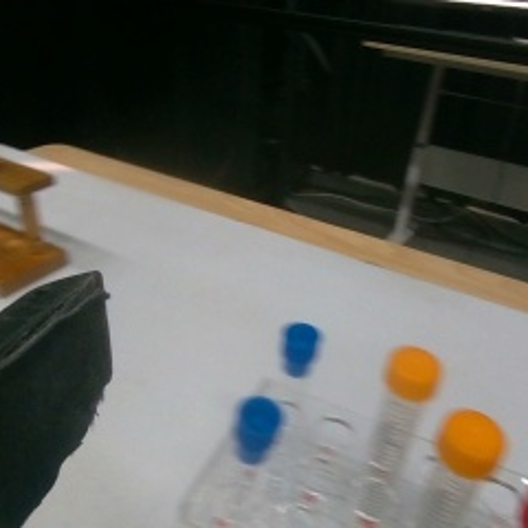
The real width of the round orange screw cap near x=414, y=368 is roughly 1.8 centimetres.
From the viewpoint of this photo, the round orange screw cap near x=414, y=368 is 18.0 centimetres away.
